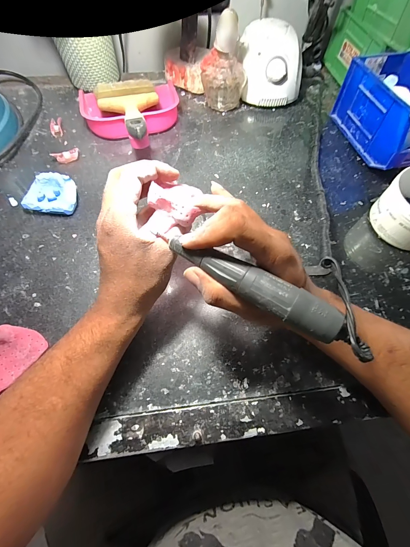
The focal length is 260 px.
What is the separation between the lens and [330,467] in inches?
16.97

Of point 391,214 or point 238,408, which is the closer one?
point 238,408

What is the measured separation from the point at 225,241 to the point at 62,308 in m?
0.217

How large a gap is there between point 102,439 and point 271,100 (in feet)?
1.785

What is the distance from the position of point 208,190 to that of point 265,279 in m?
0.234

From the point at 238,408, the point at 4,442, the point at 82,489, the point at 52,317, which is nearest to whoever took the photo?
the point at 4,442

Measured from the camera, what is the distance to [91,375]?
0.212 m

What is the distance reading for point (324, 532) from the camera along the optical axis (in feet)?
0.839

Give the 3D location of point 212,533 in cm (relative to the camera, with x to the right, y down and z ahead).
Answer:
(0.8, 26.1, 25.6)

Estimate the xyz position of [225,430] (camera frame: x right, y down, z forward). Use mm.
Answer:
(20, 150, 244)

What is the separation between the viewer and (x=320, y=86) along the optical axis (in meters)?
0.485

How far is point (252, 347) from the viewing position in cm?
27.8

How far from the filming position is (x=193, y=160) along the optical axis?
1.323ft

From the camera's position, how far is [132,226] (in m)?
0.213

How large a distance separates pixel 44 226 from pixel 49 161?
125 mm

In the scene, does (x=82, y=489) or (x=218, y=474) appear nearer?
(x=82, y=489)

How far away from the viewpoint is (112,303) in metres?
0.222

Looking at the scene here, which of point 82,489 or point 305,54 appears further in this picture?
point 305,54

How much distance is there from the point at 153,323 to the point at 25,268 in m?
0.173

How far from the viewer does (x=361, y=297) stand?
0.305 meters

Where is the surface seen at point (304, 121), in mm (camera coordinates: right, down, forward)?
(175, -267, 448)

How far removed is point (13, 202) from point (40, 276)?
12.9cm

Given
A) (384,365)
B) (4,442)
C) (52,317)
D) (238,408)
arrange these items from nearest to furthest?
(4,442) → (384,365) → (238,408) → (52,317)
